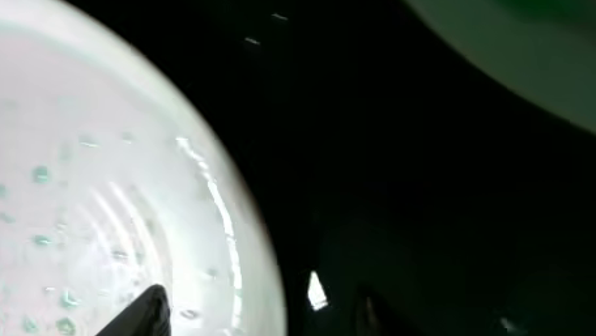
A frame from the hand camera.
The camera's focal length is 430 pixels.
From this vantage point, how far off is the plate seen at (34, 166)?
116mm.
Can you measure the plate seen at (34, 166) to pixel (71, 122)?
19mm.
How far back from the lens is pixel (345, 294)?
123mm.
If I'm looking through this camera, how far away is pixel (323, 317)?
127mm.
